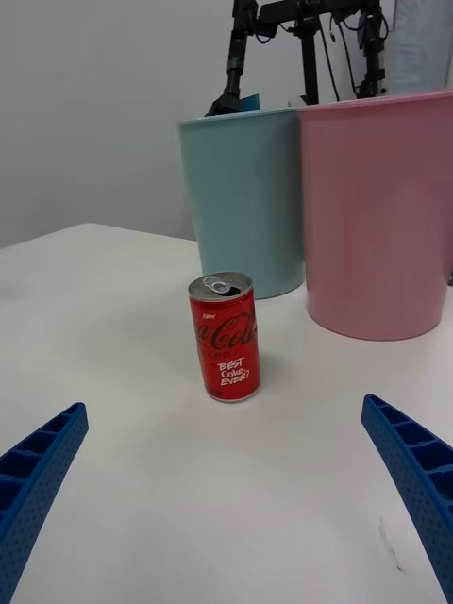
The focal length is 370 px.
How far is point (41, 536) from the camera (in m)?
0.23
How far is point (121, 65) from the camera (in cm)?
151.8
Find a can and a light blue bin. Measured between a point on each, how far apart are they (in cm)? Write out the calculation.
Can: pixel (224, 313), depth ≈ 28.2 cm
Light blue bin: pixel (244, 187), depth ≈ 42.2 cm
Difference in the image plane ≈ 14.2 cm
Depth difference = 42.2 - 28.2 = 14.0 cm
Straight-line distance = √(difference in the image plane² + depth difference²) = √(14.2² + 14.0²) = 19.9 cm
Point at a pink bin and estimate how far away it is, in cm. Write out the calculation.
Pixel: (377, 198)
Edges: (375, 99), (386, 339)
Apparent span = √((386 - 375)² + (339 - 99)²) = 240 px
Real span ≈ 22.0 cm
Distance from the camera = focal length · real span / apparent span = 370 · 22.0 / 240 = 33.9 cm
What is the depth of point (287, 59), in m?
2.30
